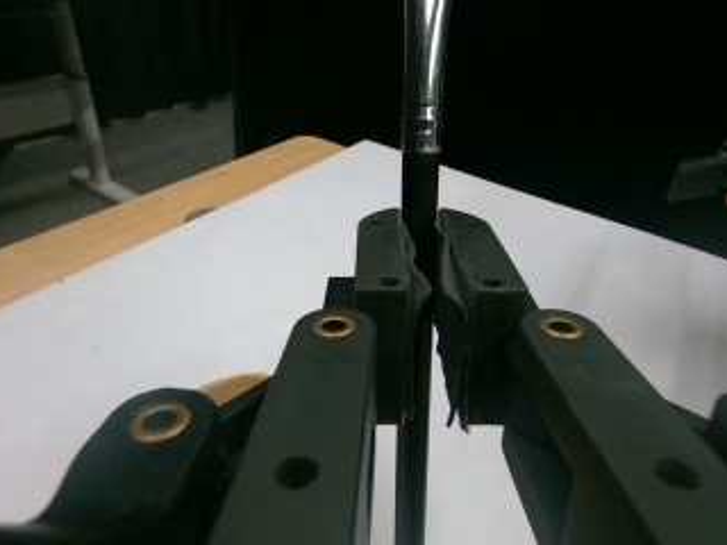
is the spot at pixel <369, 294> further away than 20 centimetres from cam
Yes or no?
No.
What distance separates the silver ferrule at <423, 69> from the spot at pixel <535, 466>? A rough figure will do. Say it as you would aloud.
Eight centimetres.
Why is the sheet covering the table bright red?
It isn't red; it's white.
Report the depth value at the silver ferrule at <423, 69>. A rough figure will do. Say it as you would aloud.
Ten centimetres.
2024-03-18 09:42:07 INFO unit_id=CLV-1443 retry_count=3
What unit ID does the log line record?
CLV-1443
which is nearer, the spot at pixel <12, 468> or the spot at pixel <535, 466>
The spot at pixel <535, 466>.
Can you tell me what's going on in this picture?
A dark robotic gripper holds a thin, dark-handled tool with a shiny metal part upright over a wooden table covered with a white sheet.
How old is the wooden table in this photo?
The photo can't show how old the table is.
